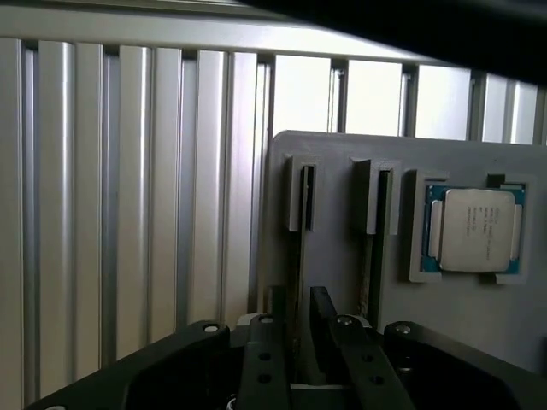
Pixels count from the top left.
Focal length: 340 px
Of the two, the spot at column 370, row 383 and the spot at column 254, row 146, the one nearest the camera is the spot at column 370, row 383.
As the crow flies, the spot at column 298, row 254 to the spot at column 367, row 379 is 4 inches.
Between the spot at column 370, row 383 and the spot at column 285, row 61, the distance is 6 inches.
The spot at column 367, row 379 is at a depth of 3 inches.
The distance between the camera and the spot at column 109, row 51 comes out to 7 inches.
